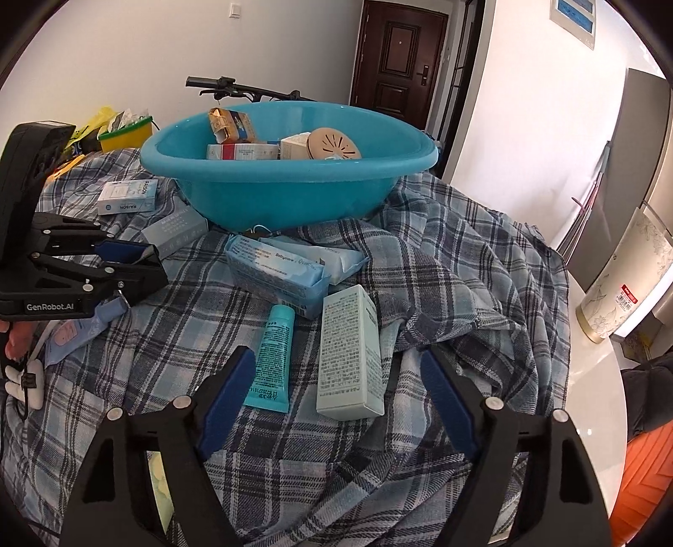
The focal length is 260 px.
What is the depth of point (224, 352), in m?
0.160
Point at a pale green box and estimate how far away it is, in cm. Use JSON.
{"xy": [348, 362], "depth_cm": 13.1}
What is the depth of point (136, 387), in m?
0.129
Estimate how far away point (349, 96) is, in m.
3.266
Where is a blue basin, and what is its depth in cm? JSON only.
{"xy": [295, 188], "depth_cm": 18.2}
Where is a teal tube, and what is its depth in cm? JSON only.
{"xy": [273, 358], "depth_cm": 15.1}
